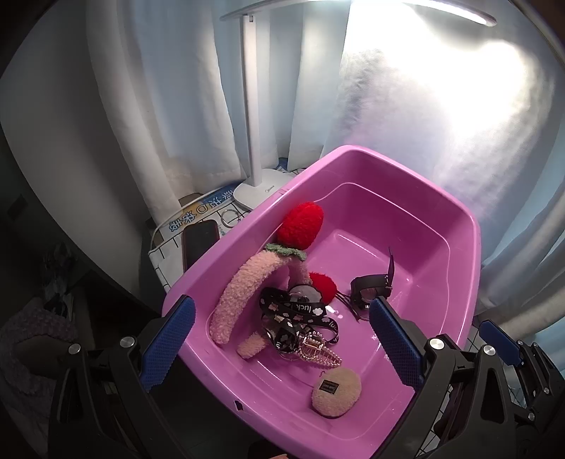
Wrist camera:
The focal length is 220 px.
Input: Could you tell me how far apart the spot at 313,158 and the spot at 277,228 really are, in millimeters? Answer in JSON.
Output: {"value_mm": 340}
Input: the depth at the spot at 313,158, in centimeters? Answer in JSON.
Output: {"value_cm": 52.4}
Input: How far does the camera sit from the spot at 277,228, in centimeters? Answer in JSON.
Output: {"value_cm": 25.5}
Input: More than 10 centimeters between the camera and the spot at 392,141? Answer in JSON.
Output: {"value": true}
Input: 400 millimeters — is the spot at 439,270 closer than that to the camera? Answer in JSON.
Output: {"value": true}
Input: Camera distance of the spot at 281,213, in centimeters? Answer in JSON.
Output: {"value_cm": 24.8}
